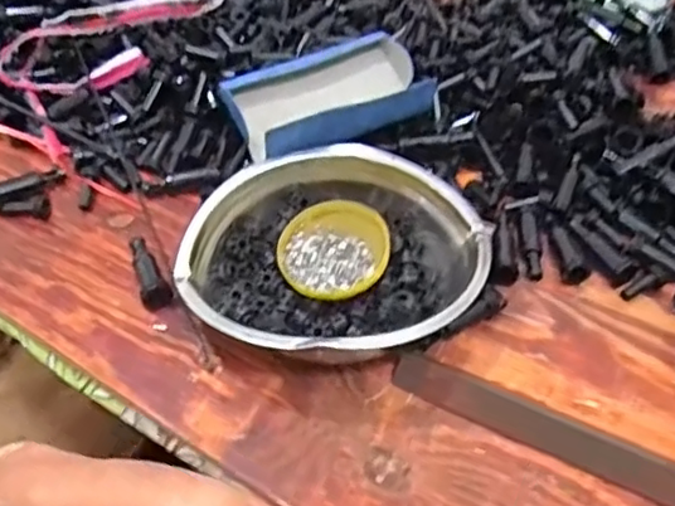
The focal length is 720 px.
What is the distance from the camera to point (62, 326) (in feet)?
1.798

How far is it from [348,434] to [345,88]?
0.319 m

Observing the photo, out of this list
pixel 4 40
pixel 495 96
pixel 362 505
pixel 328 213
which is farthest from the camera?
pixel 4 40

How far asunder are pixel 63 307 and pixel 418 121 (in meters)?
0.341

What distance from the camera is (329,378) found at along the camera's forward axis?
519mm

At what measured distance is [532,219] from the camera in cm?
60.8

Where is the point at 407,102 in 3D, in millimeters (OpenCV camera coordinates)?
(61, -131, 630)

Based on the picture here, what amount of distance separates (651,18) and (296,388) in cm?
60.2

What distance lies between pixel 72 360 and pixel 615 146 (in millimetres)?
480

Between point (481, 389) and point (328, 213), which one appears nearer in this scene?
point (481, 389)

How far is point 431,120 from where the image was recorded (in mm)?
648

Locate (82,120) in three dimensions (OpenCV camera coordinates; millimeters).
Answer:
(-238, -124, 674)

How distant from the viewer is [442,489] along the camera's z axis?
1.532ft

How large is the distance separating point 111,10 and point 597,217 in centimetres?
50.6

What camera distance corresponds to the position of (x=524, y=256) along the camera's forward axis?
22.92 inches

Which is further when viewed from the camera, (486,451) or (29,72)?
(29,72)

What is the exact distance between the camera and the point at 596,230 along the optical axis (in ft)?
1.975

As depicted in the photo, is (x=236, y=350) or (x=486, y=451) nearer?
(x=486, y=451)

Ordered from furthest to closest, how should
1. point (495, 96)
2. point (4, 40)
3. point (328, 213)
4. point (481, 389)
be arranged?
point (4, 40) > point (495, 96) > point (328, 213) > point (481, 389)

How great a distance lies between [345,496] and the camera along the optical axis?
1.519 ft

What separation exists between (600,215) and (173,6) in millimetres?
464

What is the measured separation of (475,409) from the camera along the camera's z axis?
50.4cm

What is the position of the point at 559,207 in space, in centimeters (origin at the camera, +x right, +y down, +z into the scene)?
(19.0, -3.9, 61.7)
